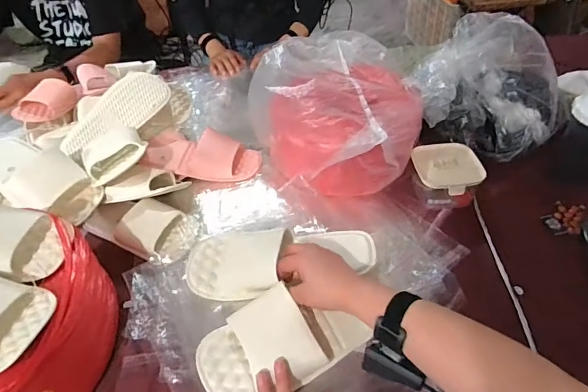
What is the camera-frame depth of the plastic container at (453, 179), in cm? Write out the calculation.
Opposite edges: (415, 174), (486, 174)
Real size across the line of sight ~ 12.5 cm
Size in pixels = 486 - 415 = 71 px
Focal length ~ 400 px
Depth = focal length * real size / size in pixels = 400 * 12.5 / 71 = 70.4 cm
